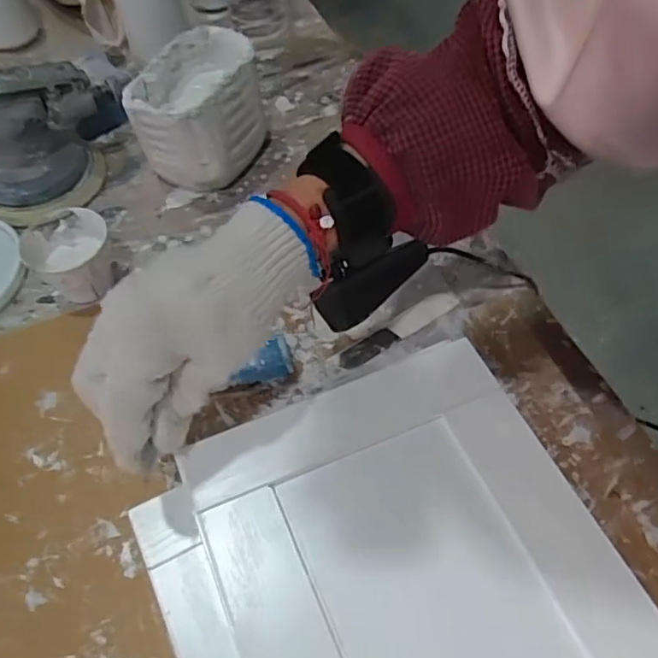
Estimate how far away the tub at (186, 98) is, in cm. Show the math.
Edge pixels: (198, 25), (197, 192)
Real span: about 14.3 cm
Span in pixels = sqrt((198 - 197)^2 + (192 - 25)^2) = 167 px
Focal length: about 580 px
Depth = focal length * real span / span in pixels = 580 * 14.3 / 167 = 49.7 cm
